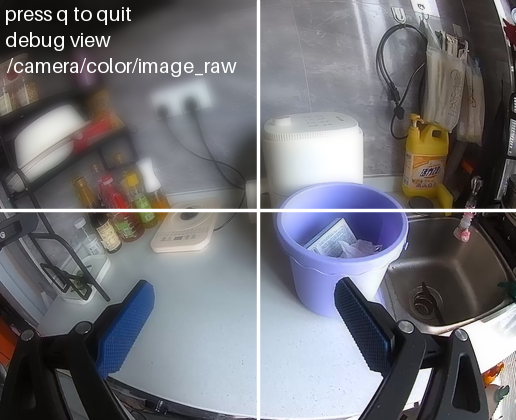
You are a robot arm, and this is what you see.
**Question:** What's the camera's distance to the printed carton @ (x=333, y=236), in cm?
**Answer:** 34 cm

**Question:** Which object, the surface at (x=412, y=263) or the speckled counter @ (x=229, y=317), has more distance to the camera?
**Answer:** The surface at (x=412, y=263)

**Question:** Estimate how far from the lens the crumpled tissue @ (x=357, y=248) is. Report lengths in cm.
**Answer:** 33 cm

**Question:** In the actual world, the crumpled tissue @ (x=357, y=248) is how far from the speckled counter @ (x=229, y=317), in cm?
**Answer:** 25 cm

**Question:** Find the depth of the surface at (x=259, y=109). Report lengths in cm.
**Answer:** 57 cm

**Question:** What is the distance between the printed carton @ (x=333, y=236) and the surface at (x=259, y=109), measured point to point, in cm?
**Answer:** 40 cm

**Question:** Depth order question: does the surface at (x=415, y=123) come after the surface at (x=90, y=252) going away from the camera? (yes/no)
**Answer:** No

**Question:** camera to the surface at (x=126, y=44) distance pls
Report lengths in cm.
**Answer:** 46 cm

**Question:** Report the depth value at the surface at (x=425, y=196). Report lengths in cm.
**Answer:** 55 cm

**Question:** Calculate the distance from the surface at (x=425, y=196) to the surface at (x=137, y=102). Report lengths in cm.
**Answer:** 90 cm

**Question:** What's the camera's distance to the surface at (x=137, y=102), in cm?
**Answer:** 57 cm

